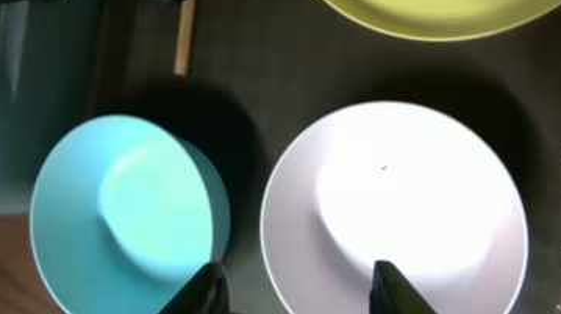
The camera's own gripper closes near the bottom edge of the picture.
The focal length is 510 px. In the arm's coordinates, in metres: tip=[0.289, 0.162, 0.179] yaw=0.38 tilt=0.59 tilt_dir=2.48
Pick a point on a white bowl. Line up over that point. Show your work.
White bowl: pixel (393, 191)
Going straight down, the gripper lands at: (405, 210)
Offset right in the image ≈ -0.007 m
Offset up in the image ≈ 0.010 m
Image right, in the arm's axes = (cos(yaw), sin(yaw)) = (cos(0.38), sin(0.38)) = (0.929, 0.371)
Image up, in the arm's axes = (-sin(yaw), cos(yaw)) = (-0.371, 0.929)
Move = offset right × image right + offset up × image up = -0.007 × (0.929, 0.371) + 0.010 × (-0.371, 0.929) = (-0.010, 0.007) m
Target = tip + move = (0.289, 0.162) + (-0.010, 0.007) = (0.279, 0.169) m
Length of the move = √((-0.010)² + 0.007²) = 0.012 m
Already lined up (within 0.02 m)? 0.012 < 0.02, so yes
